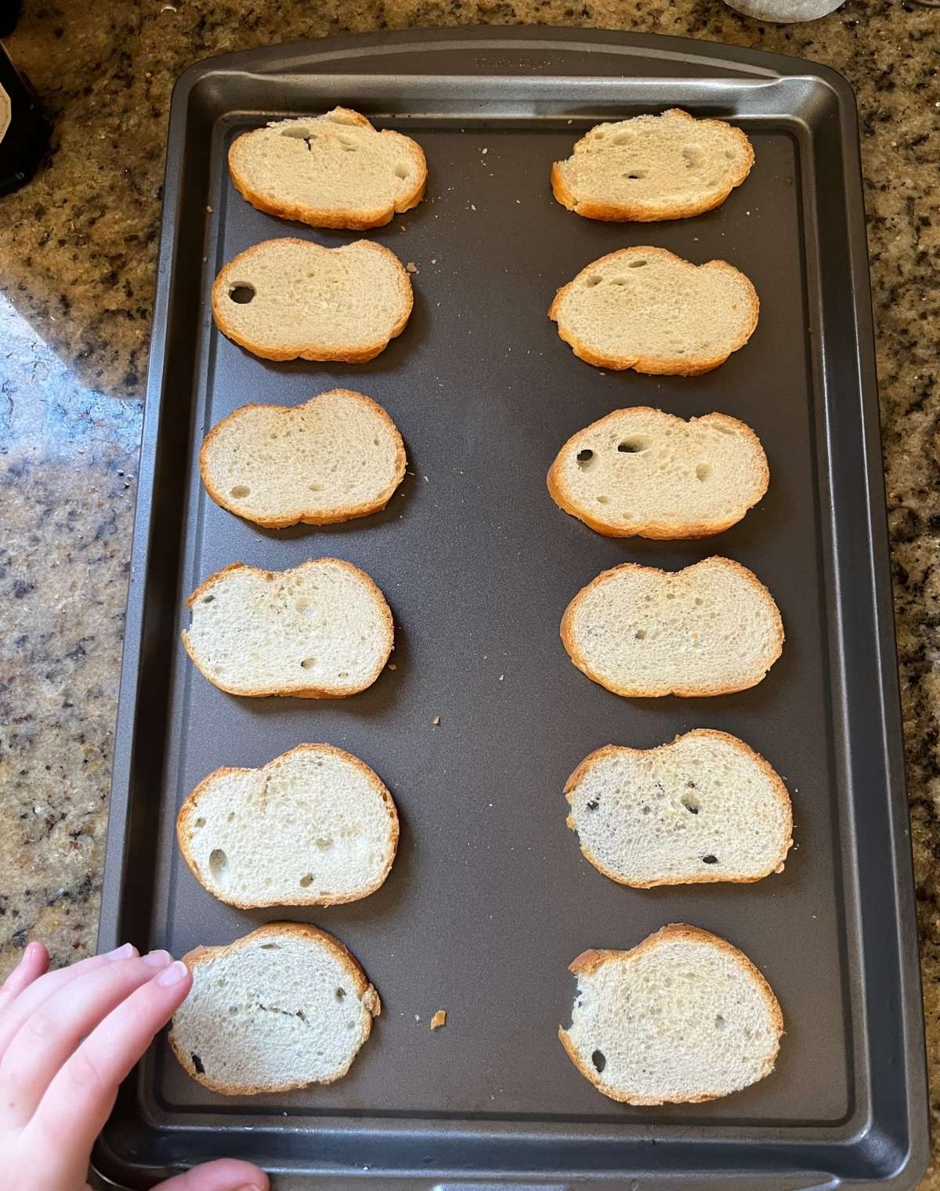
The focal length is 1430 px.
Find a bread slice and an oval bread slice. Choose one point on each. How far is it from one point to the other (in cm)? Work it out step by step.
Bread slice: at (681, 811), depth ≈ 61.8 cm
Oval bread slice: at (674, 1019), depth ≈ 60.0 cm
Gap in the image plane ≈ 8.4 cm
Depth gap = 61.8 − 60.0 = 1.8 cm
Distance = √(gap in the image plane² + depth gap²) = √(8.4² + 1.8²) = 8.6 cm
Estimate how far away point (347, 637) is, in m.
0.628
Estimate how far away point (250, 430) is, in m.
0.647
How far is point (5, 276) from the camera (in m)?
0.691
